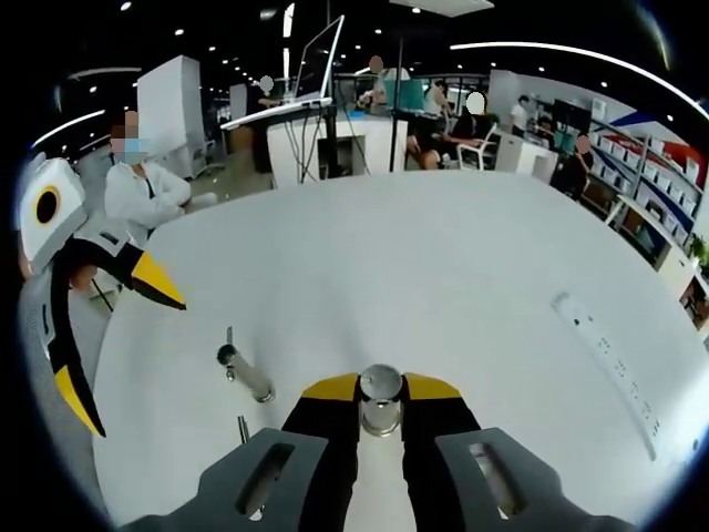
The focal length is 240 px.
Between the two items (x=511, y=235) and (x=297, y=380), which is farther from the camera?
(x=511, y=235)

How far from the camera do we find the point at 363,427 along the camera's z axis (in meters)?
0.13

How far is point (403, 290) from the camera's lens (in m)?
0.24

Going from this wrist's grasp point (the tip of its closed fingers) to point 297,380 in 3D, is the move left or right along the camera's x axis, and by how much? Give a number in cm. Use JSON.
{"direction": "left", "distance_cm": 5.9}

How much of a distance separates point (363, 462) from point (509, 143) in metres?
3.53

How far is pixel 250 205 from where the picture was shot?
1.282 ft

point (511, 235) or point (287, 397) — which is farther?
point (511, 235)

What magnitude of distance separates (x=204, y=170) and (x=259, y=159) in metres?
1.29

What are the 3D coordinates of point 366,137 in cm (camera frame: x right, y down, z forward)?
(-2.8, -110.1, 173.8)

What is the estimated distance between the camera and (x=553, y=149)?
240.8 cm

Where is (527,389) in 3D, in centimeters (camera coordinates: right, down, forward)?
(13.5, 10.2, 14.7)

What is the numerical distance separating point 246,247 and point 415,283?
22.5 centimetres

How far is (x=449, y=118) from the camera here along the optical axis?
3162 millimetres

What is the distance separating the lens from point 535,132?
2872 mm

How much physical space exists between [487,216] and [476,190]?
0.458 ft

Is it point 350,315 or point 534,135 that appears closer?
point 350,315

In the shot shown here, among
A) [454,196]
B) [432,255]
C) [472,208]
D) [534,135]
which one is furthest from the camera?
[534,135]

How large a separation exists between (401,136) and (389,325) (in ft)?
6.50

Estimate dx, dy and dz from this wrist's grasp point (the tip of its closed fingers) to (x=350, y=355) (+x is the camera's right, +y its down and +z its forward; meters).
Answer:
(-0.019, 0.007, 0.055)

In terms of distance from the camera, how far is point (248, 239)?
30.2cm

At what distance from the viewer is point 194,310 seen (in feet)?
0.66

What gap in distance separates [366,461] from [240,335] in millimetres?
151

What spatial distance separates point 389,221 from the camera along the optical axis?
1.124 feet

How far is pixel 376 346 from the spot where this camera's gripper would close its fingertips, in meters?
0.06

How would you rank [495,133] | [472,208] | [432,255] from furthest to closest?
[495,133], [472,208], [432,255]

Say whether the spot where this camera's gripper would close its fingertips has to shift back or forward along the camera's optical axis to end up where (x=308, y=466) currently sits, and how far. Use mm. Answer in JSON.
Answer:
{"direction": "back", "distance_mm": 83}

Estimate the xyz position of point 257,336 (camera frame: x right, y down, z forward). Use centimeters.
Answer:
(-10.0, 6.0, 18.8)
